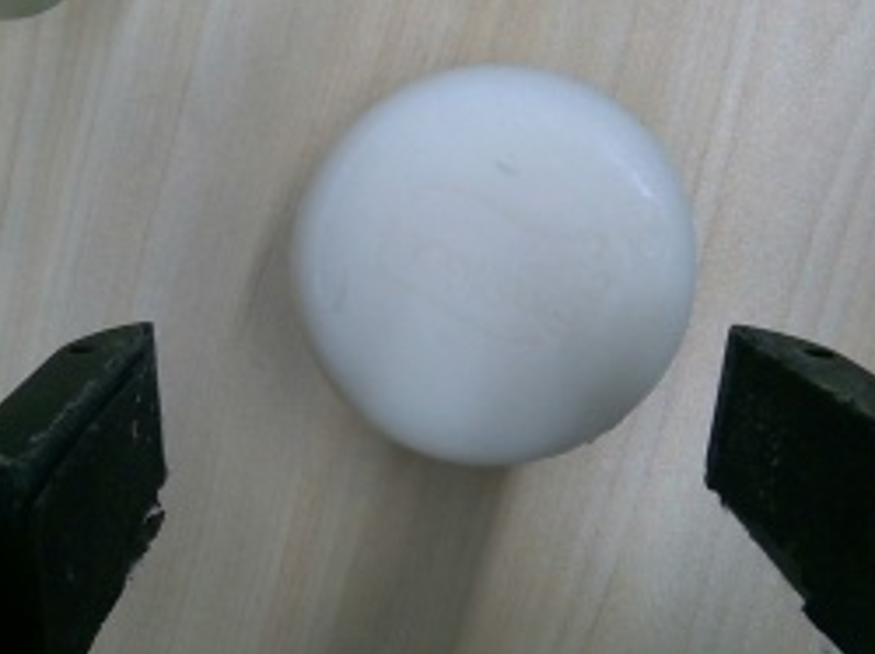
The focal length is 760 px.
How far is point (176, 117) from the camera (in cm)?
15.5
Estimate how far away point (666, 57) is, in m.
0.148
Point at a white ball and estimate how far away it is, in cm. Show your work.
Position in the image: (495, 264)
Edges: (356, 404), (636, 124)
Span in pixels = √((636 − 356)² + (404 − 124)²) = 396 px
True span ≈ 6.1 cm
Distance from the camera = focal length × true span ÷ span in pixels = 760 × 6.1 ÷ 396 = 11.7 cm
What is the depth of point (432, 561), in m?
0.155
